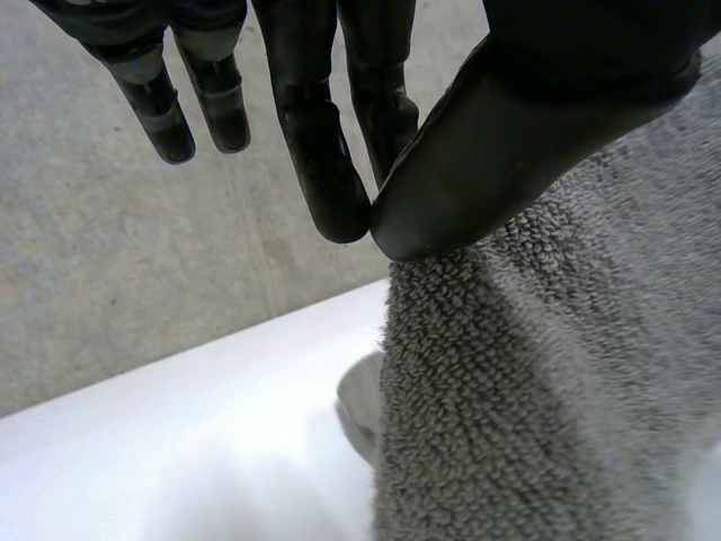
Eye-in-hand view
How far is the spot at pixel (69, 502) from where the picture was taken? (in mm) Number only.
363
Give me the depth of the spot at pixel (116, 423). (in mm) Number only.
477
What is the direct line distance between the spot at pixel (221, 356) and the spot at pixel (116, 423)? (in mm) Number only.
150
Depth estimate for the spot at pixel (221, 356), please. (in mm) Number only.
595
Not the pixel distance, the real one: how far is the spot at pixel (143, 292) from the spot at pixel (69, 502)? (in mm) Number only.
304
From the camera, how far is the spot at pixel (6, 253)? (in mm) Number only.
535
